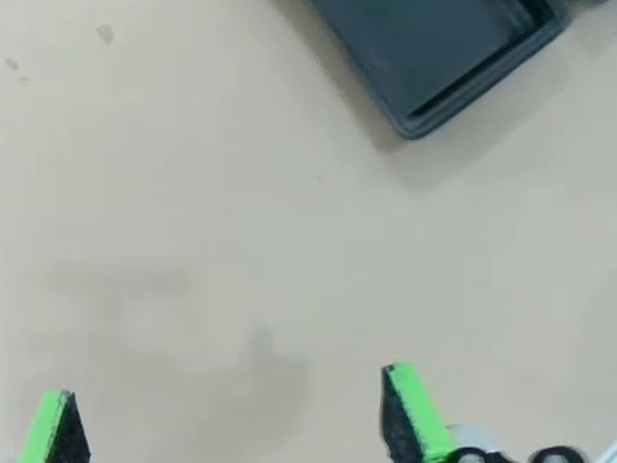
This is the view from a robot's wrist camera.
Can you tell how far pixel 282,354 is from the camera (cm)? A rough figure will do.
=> The estimated depth of pixel 282,354 from the camera is 30 cm.
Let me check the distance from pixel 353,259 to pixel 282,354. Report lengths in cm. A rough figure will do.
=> Taking depth into account, pixel 353,259 and pixel 282,354 are 6 cm apart.
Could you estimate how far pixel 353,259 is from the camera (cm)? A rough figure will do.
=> Pixel 353,259 lies at roughly 30 cm from the camera.
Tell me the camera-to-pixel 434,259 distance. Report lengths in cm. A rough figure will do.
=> The depth of pixel 434,259 is 31 cm.
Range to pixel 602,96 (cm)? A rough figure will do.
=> Relative to the camera, pixel 602,96 sits at a depth of 33 cm.
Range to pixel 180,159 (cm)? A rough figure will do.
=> The z-distance from the camera to pixel 180,159 is 29 cm.
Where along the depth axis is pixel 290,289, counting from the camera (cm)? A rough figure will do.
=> The distance between the lens and pixel 290,289 is 30 cm.
